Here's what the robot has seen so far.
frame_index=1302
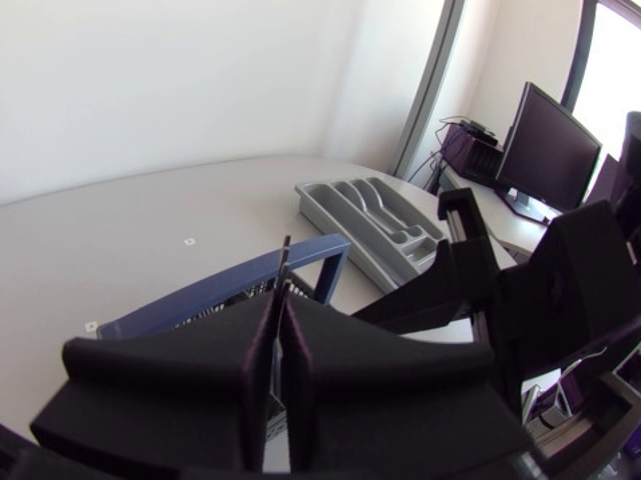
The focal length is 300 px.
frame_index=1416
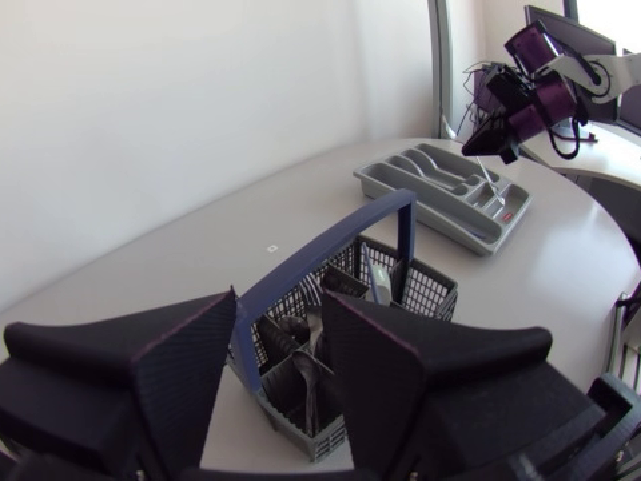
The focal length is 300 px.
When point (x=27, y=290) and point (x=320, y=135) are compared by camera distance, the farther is point (x=320, y=135).
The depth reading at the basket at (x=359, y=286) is 13.0 inches.
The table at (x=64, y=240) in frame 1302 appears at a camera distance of 15.2 inches.
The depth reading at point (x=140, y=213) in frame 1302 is 20.0 inches.
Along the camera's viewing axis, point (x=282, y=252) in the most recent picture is 21.8 inches out.
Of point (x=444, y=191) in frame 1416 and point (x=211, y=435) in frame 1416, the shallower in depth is point (x=211, y=435) in frame 1416.
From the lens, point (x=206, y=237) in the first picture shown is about 20.2 inches away.
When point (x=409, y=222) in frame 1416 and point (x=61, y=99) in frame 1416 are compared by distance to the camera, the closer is point (x=409, y=222) in frame 1416.
